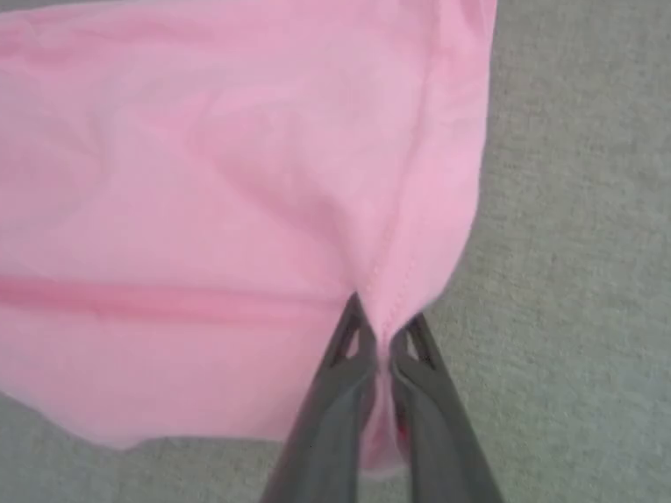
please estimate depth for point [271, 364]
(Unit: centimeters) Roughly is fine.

13 centimeters.

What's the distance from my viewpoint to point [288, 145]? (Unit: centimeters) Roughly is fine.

14 centimeters.

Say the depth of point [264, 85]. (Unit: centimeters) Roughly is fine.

15 centimeters.

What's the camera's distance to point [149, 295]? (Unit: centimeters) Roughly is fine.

14 centimeters.

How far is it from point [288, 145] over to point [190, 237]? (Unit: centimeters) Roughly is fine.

4 centimeters.

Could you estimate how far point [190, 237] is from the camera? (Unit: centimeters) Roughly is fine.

14 centimeters.

